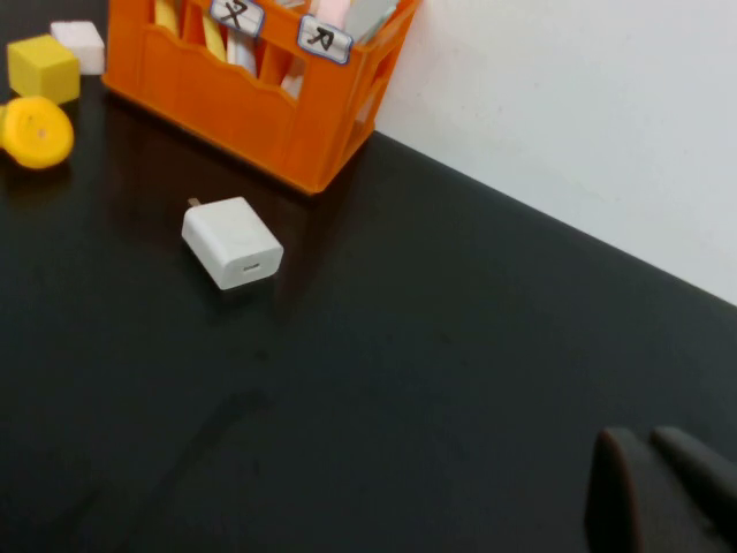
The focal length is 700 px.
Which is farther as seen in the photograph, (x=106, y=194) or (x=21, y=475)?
(x=106, y=194)

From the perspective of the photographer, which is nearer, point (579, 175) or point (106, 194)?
point (106, 194)

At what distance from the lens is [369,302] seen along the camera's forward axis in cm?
50.2

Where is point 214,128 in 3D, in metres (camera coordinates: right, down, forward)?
(-0.118, -0.128, 0.548)

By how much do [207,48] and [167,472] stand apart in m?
0.309

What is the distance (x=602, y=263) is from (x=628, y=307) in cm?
5.1

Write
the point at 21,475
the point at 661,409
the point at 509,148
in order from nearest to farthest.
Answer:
the point at 21,475 < the point at 661,409 < the point at 509,148

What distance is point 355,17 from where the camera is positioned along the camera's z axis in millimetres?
489

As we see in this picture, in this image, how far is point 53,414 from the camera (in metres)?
0.371

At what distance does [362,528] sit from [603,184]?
1.289 feet

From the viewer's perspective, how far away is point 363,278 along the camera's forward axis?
0.517m

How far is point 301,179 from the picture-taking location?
1.806ft

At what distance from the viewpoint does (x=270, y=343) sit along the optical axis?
0.448 metres

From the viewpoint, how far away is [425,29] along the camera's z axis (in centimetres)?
58.6

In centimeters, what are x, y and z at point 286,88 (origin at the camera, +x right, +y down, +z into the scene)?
(-6.0, -15.2, 52.2)

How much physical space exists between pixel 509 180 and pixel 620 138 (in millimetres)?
102

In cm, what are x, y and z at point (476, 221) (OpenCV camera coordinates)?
(9.6, -6.1, 61.2)

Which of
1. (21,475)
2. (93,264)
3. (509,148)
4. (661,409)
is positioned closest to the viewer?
(21,475)

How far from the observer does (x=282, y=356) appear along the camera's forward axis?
44.4 cm

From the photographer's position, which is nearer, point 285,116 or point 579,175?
point 285,116

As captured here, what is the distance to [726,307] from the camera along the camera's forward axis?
25.64 inches

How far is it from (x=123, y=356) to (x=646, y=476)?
1.174 feet

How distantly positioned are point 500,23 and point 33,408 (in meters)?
0.441
